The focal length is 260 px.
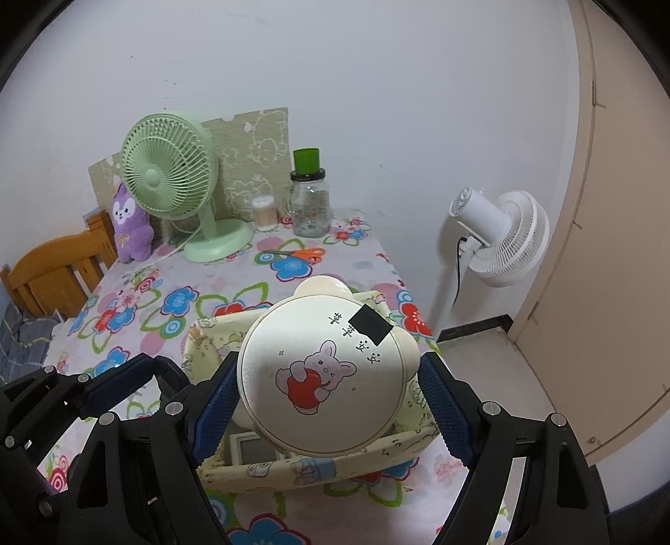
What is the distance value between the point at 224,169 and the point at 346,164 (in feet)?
1.002

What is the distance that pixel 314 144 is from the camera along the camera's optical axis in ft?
1.809

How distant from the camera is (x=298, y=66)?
41.9 centimetres

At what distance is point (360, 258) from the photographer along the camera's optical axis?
1.584ft

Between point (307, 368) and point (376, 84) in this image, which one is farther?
point (376, 84)

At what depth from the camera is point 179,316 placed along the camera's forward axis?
1.234ft

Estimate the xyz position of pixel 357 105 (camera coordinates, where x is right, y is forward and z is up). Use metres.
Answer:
(0.058, 0.501, 0.431)

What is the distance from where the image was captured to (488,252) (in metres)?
0.592

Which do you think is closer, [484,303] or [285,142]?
[285,142]

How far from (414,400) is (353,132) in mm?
589

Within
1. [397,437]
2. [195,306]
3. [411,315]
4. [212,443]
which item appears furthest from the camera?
[195,306]

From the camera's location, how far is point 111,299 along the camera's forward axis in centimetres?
41.3

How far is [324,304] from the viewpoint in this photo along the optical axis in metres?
0.117

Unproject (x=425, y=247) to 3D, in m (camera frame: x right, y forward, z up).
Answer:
(0.298, 0.791, 0.128)

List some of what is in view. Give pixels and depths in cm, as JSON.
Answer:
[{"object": "white floor fan", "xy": [498, 235], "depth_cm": 55.6}, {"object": "cream round bear-eared case", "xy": [325, 373], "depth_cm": 10.3}]

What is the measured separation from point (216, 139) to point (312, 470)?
649 mm

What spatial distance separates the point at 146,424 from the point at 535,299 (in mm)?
1356

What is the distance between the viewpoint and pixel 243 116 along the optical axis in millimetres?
476
